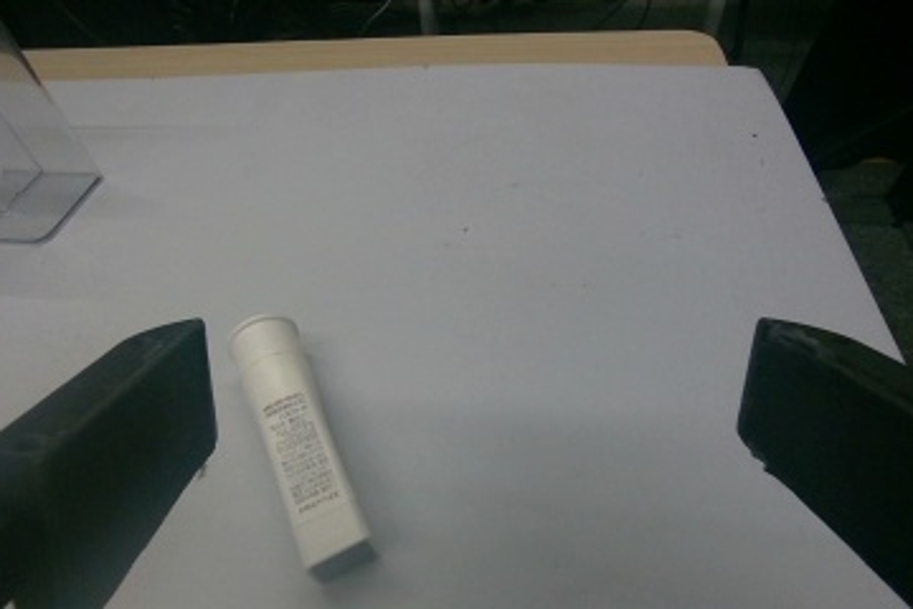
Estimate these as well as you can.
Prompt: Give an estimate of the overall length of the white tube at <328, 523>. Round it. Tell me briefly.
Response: The estimated length of the white tube at <328, 523> is 3 inches.

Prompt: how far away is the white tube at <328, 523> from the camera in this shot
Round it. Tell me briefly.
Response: The white tube at <328, 523> appears at a camera distance of 6 inches.

